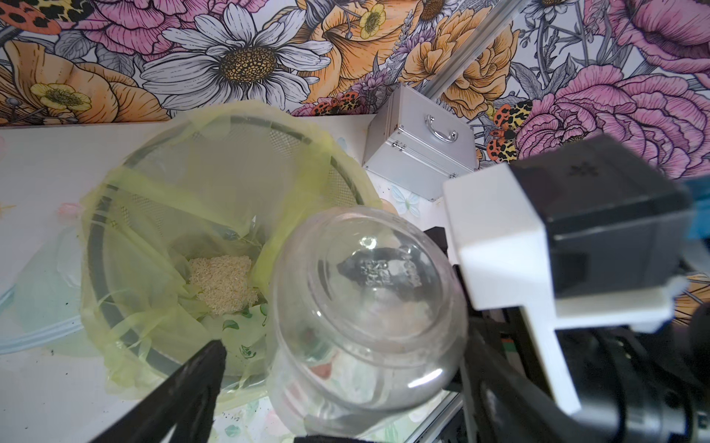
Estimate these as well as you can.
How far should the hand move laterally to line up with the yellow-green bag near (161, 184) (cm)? Looks like 15.8 cm to the left.
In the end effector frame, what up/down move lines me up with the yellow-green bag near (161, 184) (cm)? 1.4 cm up in the tool frame.
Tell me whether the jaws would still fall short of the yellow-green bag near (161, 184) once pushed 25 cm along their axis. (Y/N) N
